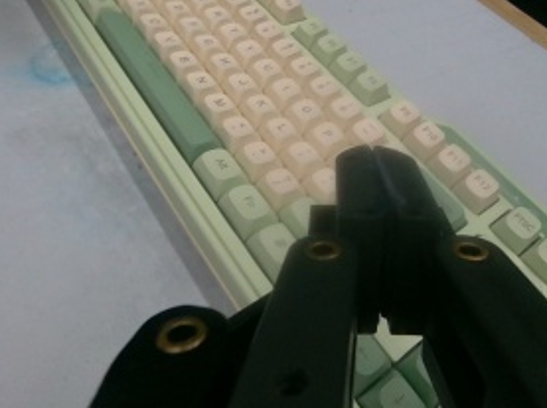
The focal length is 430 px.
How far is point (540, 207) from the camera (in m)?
0.222
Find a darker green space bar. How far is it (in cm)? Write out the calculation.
Location: (190, 135)
Edge pixels: (141, 94), (168, 74)
Size in the image = sqrt((168 - 141)^2 + (94 - 74)^2) = 34 px
Physical size ≈ 1.7 cm
Distance from the camera = focal length * physical size / size in the image = 430 * 1.7 / 34 = 21.5 cm
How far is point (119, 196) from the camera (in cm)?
20.1
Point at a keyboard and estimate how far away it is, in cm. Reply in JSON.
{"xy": [243, 95], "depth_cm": 22.6}
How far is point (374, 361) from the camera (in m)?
0.151
